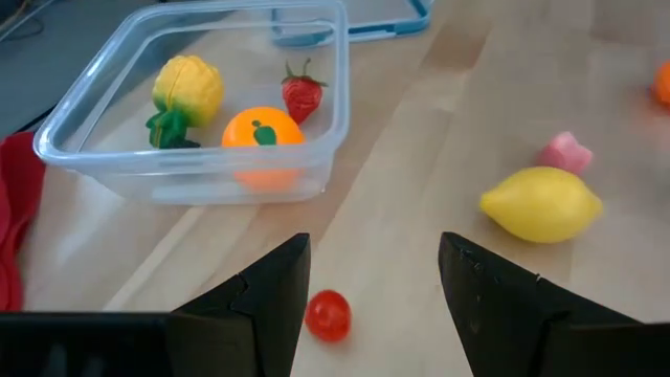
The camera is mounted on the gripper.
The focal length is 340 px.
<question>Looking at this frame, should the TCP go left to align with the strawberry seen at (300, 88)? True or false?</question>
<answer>True</answer>
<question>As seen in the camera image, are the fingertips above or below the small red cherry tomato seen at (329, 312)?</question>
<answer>Above</answer>
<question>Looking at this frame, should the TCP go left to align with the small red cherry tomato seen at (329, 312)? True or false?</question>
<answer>True</answer>
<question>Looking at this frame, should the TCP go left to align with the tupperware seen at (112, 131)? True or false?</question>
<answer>True</answer>
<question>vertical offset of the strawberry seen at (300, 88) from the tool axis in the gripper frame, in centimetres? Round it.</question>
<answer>Up: 4 cm</answer>
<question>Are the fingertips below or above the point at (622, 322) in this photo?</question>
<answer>Above</answer>
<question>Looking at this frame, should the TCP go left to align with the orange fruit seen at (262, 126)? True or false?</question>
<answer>True</answer>
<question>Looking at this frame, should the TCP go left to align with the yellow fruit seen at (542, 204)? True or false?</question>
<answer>False</answer>
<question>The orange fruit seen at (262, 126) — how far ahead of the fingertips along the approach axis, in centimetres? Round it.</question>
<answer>About 11 cm</answer>
